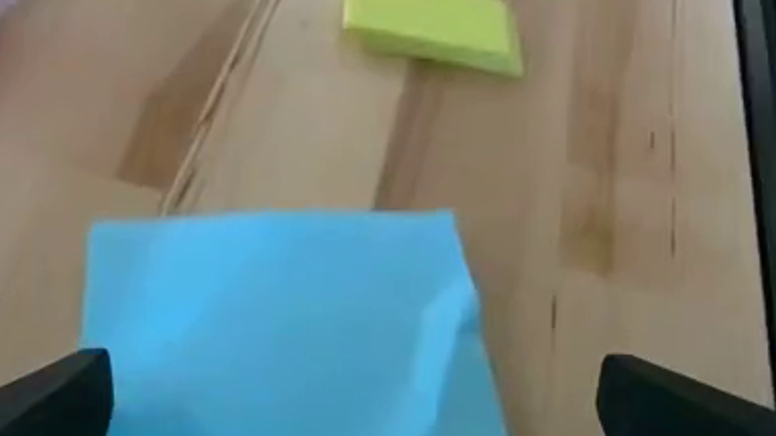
Distance from the claw tips to the yellow block is estimated at 110 millimetres.
